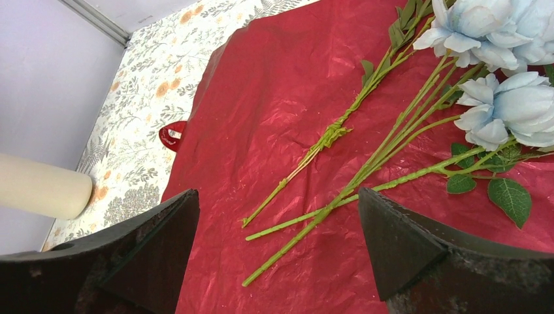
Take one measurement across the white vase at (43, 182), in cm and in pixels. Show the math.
Actual size: about 9.1 cm
Edge pixels: (37, 213), (47, 165)
Size in pixels = sqrt((47 - 37)^2 + (213 - 165)^2) = 49 px
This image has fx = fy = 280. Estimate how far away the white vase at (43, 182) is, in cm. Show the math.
Distance = focal length * actual size / size in pixels = 280 * 9.1 / 49 = 52.0 cm
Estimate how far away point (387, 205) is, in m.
0.11
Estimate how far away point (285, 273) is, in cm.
30.6
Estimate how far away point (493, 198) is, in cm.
22.7
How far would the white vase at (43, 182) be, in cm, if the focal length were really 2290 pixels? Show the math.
Distance = focal length * actual size / size in pixels = 2290 * 9.1 / 49 = 425.3 cm
